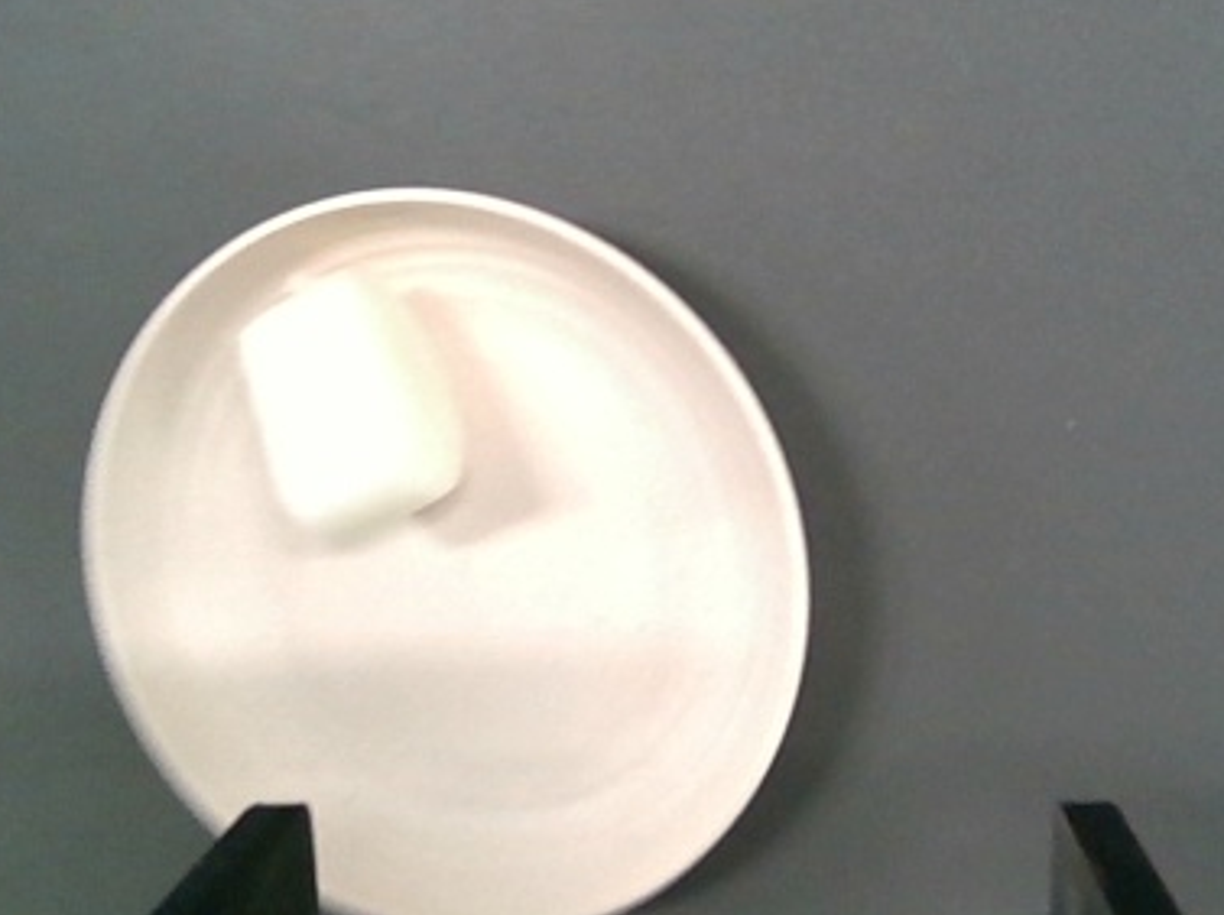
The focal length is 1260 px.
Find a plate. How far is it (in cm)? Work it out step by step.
Position in the image: (521, 692)
Edge pixels: (135, 345), (762, 779)
Size in the image = √((762 − 135)² + (779 − 345)²) = 763 px
Actual size ≈ 19.5 cm
Depth = focal length × actual size / size in the image = 1260 × 19.5 / 763 = 32.2 cm
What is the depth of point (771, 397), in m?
0.322
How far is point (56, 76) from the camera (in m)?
0.343
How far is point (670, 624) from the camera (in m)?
0.326
